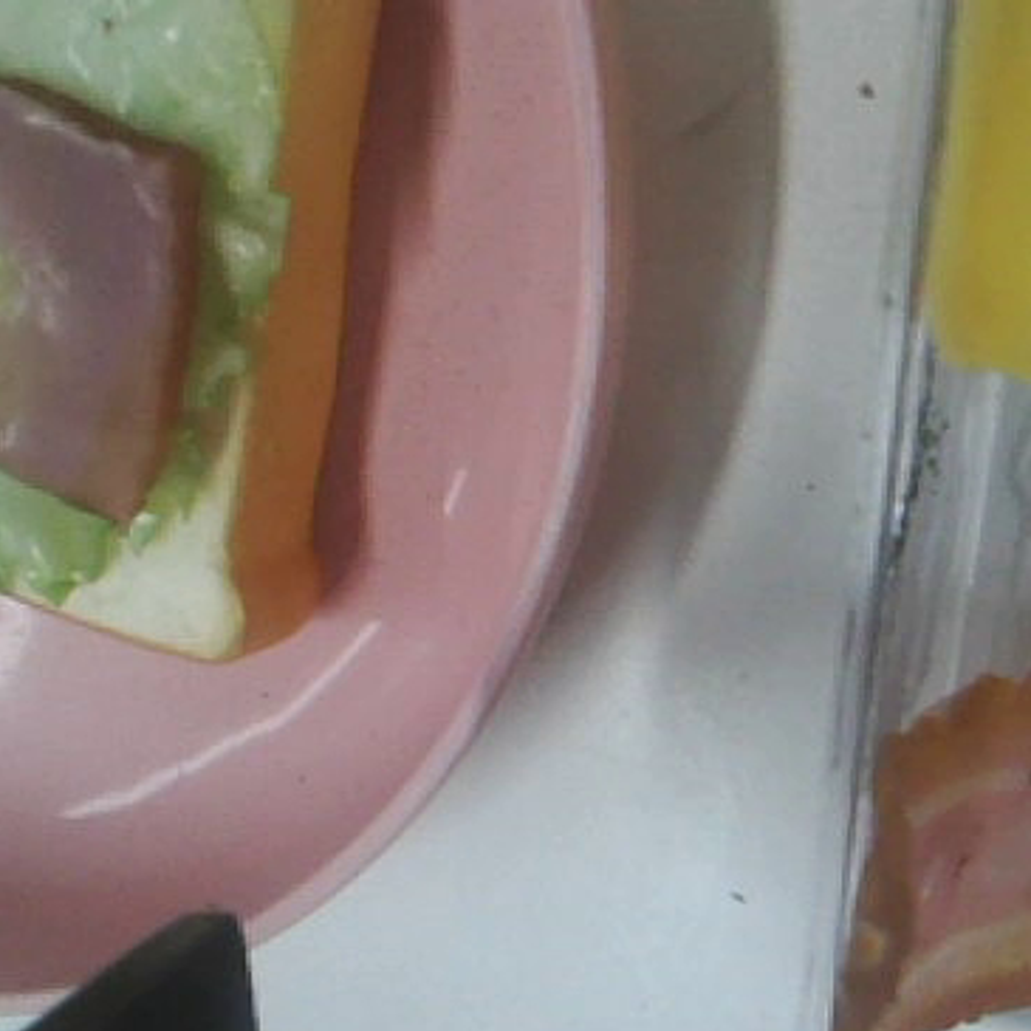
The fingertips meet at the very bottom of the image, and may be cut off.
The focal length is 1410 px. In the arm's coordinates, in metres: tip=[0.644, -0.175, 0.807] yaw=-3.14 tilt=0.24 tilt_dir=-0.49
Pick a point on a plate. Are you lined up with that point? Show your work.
Plate: pixel (38, 789)
Going straight down, the gripper lands at: (818, 750)
Offset right in the picture: about -0.111 m
Offset up in the picture: about -0.014 m
Picture right, in the arm's axes = (cos(yaw), sin(yaw)) = (cos(-3.14), sin(-3.14)) = (-1.000, -0.002)
Picture up, in the arm's axes = (-sin(yaw), cos(yaw)) = (0.002, -1.000)
Move = offset right * picture right + offset up * picture up = -0.111 * (-1.000, -0.002) + (-0.014) * (0.002, -1.000) = (0.111, 0.014) m
Goal = tip + move = (0.644, -0.175) + (0.111, 0.014) = (0.755, -0.161) m
Length of the move = sqrt(0.111^2 + 0.014^2) = 0.112 m
Lined up (within 0.02 m)? 0.112 >= 0.02, so no
